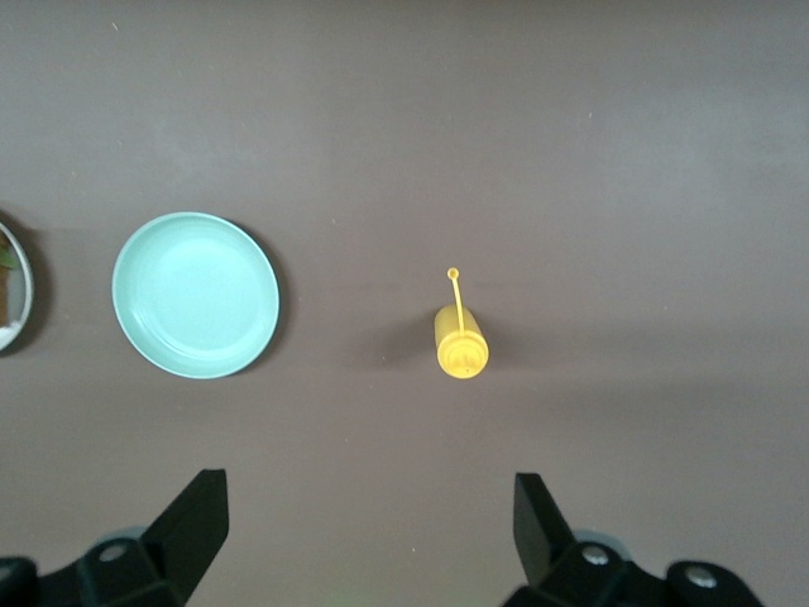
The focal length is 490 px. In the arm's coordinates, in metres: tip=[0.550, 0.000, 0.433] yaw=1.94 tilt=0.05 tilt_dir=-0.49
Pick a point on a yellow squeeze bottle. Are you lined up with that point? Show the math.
Yellow squeeze bottle: at (462, 347)
Spot straight below the gripper: (407, 302)
Gap right in the image: about 0.052 m
Gap up in the image: about -0.020 m
Image right, in the arm's axes = (cos(yaw), sin(yaw)) = (cos(1.94), sin(1.94)) = (-0.361, 0.933)
Image up, in the arm's axes = (-sin(yaw), cos(yaw)) = (-0.933, -0.361)
Move = gap right * image right + gap up * image up = 0.052 * (-0.361, 0.933) + (-0.020) * (-0.933, -0.361) = (0.000, 0.056) m
New position = tip + move = (0.550, 0.000) + (0.000, 0.056) = (0.550, 0.056) m
Distance to move = sqrt(0.000^2 + 0.056^2) = 0.056 m
Lined up (within 0.02 m)? 0.056 >= 0.02, so no
